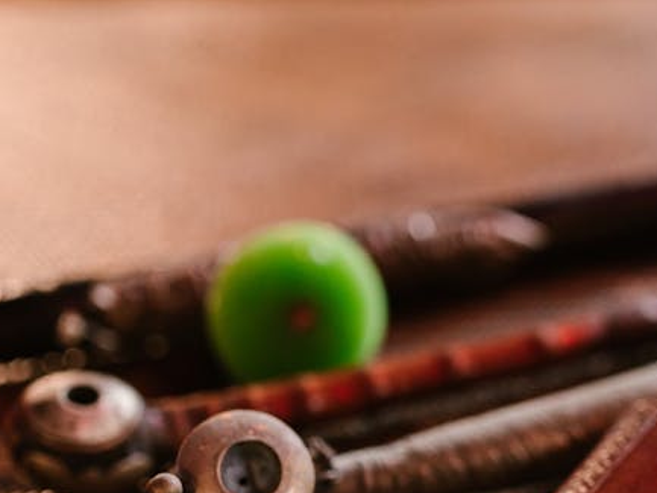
Prompt: Judging by the image, how wide do you think the green jade bead at x=295, y=304 is? Tell me briefly.
Response: The real width of the green jade bead at x=295, y=304 is roughly 25 mm.

